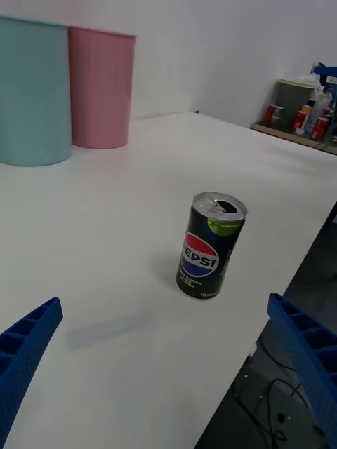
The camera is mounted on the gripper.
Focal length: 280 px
What is the distance between the camera and the Pepsi logo, in inches? Round it. Number only.
=> 10
How about the Pepsi logo, does it exceed 0.6 in across?
=> yes
